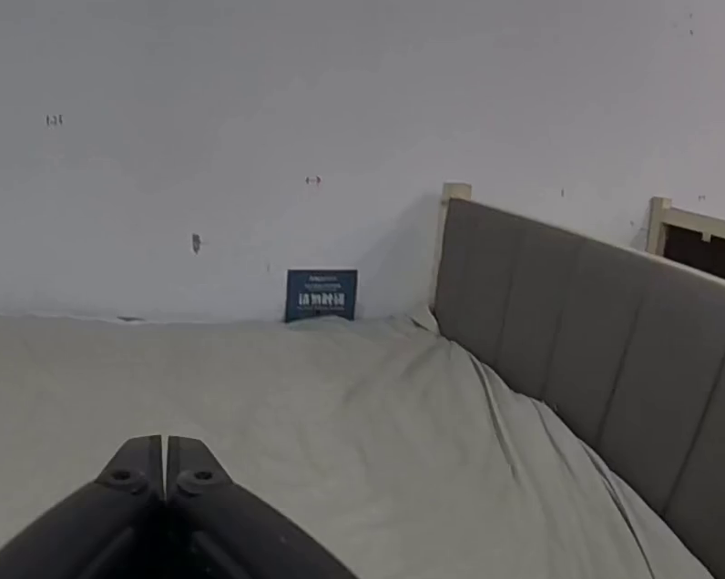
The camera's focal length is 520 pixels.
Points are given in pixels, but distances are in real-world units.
Going straight from the spot at pixel (461, 166) to the spot at pixel (236, 43) covers 0.64 meters.
Between the spot at pixel (236, 43) and the spot at pixel (461, 166), the object deeper in the scene is the spot at pixel (461, 166).
The spot at pixel (601, 208) sits 1.50 meters from the camera.
The scene depth at the spot at pixel (316, 32) is 1.11 meters.
A straight line from the spot at pixel (574, 163) to the spot at pixel (316, 32) would be 0.82 meters long.
The camera sees the spot at pixel (373, 554) at a depth of 0.54 meters.
The scene depth at the spot at pixel (574, 163) is 1.43 meters.
The distance between the lens and the spot at pixel (543, 100) is 1.35 meters.
